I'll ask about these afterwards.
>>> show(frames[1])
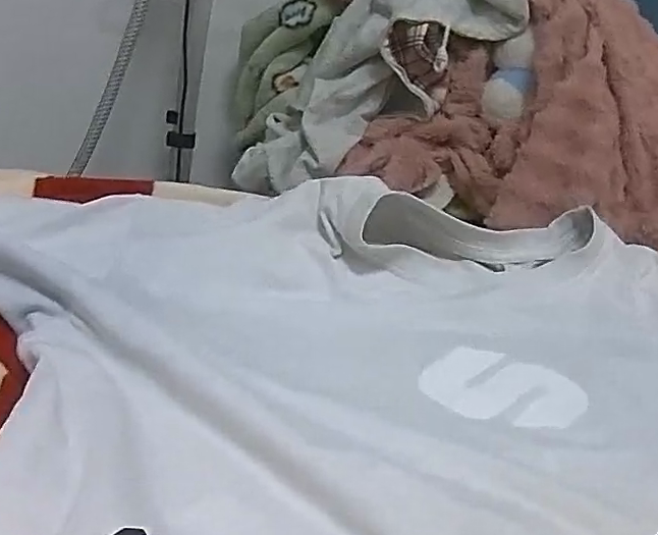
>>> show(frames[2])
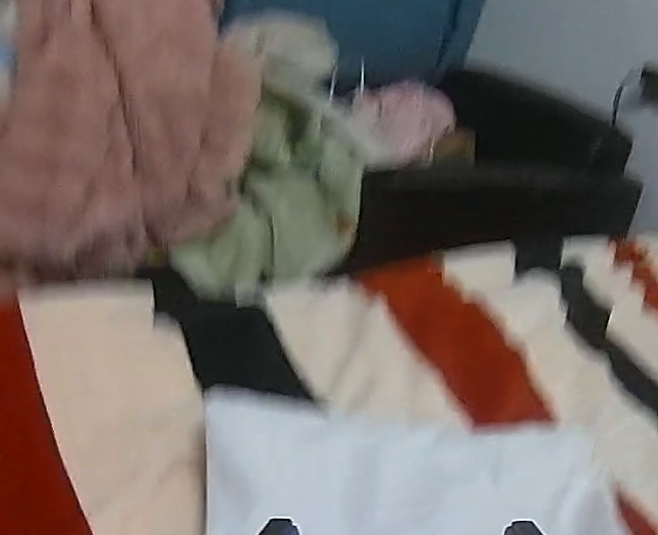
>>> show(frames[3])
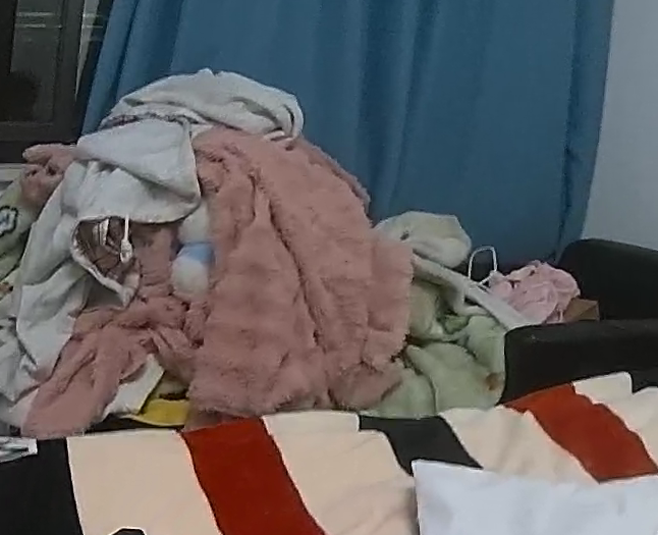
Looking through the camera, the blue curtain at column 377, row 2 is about 189.6cm away.
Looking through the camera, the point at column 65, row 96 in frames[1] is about 158.9cm away.
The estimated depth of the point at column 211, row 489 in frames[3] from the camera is 65.5cm.
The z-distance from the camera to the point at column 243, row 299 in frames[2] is 62.6cm.
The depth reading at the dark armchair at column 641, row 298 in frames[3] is 185.2cm.
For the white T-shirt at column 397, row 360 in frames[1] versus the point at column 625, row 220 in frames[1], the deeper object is the point at column 625, row 220 in frames[1].
